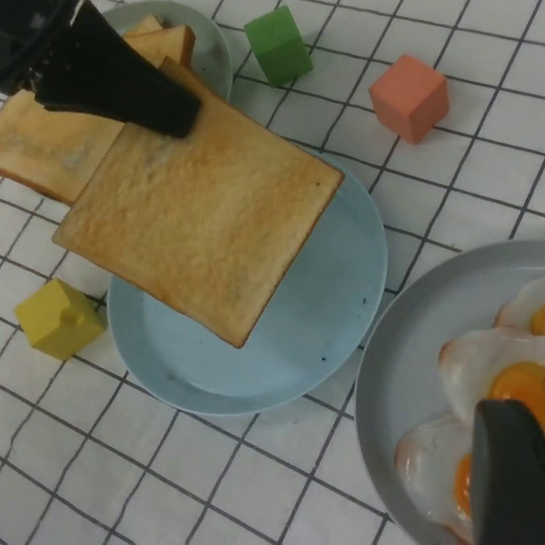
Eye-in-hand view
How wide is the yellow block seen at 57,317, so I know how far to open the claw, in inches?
2.0 inches

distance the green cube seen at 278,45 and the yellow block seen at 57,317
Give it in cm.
23.9 centimeters

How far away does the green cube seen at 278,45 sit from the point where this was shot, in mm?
484 millimeters

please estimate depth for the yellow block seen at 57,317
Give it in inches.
17.4 inches

